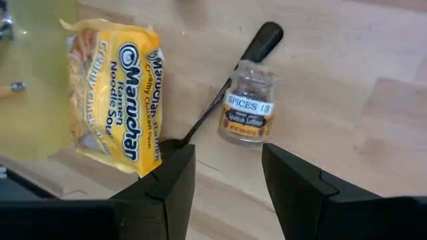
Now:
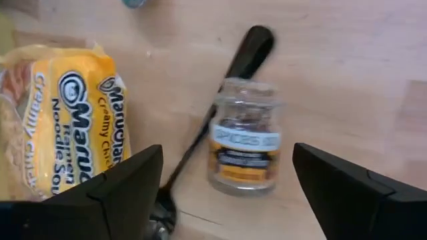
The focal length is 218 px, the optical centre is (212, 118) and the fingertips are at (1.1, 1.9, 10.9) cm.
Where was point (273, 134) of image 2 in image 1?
[268, 103]
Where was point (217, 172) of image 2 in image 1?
[225, 127]
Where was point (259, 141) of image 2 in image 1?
[258, 107]
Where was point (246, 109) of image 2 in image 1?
[252, 83]
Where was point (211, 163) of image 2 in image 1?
[222, 120]
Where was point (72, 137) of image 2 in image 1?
[124, 91]
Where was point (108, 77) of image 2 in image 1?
[154, 50]
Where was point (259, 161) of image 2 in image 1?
[256, 121]
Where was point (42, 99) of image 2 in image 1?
[103, 60]
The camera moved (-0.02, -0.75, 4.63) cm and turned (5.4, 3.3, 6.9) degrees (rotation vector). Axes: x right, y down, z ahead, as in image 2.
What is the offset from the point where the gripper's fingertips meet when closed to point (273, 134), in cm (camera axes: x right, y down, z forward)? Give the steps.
Match in image 1: (268, 103)
Lens distortion: small
Without the rotation = (268, 103) rotated by (-5.4, -3.3, -6.9) degrees = (254, 118)
Shift in x = 254 − 273 = -19 px
Pixels from centre = 254 − 212 = 42 px
Depth = (focal length × move right − pixels from centre × move ahead) / shift = (218 × (-0.02) − 42 × 4.63) / (-19) = (-4.36 − 194.46) / (-19) = -198.82 / (-19) = 10.5 cm
Right of the camera = (x − centre x) × depth / focal length = (273 − 212) × 10.5 / 218 = 2.9 cm
Down from the camera = (y − centre y) × depth / focal length = (134 − 118) × 10.5 / 218 = 0.8 cm
From the fingertips = (right, down, depth) − fingertips = (2.9, 0.8, 10.5) − (1.1, 1.9, 10.9) = (1.8, -1.1, -0.4) cm
Would closing now pinch that exact spot? maybe
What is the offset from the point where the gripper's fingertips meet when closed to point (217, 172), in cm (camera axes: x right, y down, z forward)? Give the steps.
Match in image 1: (225, 127)
Lens distortion: small
Without the rotation = (225, 127) rotated by (-5.4, -3.3, -6.9) degrees = (215, 147)
Shift in y = 147 − 172 = -25 px
Pixels from centre = 147 − 118 = 29 px
Depth = (focal length × move down − pixels from centre × move ahead) / shift = (218 × (-0.75) − 29 × 4.63) / (-25) = (-163.5 − 134.27) / (-25) = -297.77 / (-25) = 11.9 cm
Right of the camera = (x − centre x) × depth / focal length = (217 − 212) × 11.9 / 218 = 0.3 cm
Down from the camera = (y − centre y) × depth / focal length = (172 − 118) × 11.9 / 218 = 2.9 cm
From the fingertips = (right, down, depth) − fingertips = (0.3, 2.9, 11.9) − (1.1, 1.9, 10.9) = (-0.8, 1.0, 1.0) cm
Would closing now pinch that exact spot? maybe
